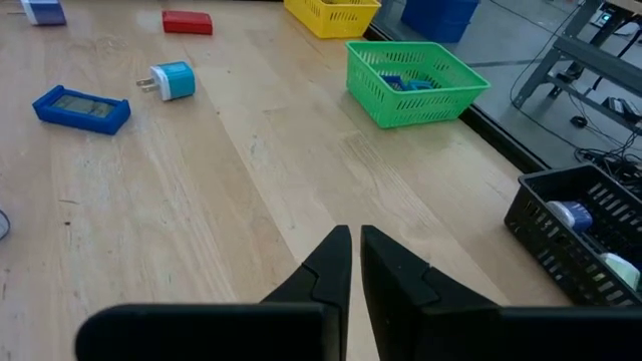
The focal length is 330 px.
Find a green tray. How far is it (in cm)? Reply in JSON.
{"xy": [413, 60], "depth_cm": 44.8}
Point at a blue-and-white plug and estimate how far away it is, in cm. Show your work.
Position in the image: (173, 81)
Endpoints: (141, 87), (194, 75)
Span in pixels = √((194 − 141)² + (87 − 75)²) = 54 px
Real span ≈ 5.2 cm
Distance = focal length × real span ÷ span in pixels = 330 × 5.2 ÷ 54 = 31.8 cm
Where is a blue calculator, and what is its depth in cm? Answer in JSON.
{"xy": [67, 108], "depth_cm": 27.7}
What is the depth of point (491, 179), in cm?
35.6
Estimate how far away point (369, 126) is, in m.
0.377
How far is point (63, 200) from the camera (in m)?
0.232
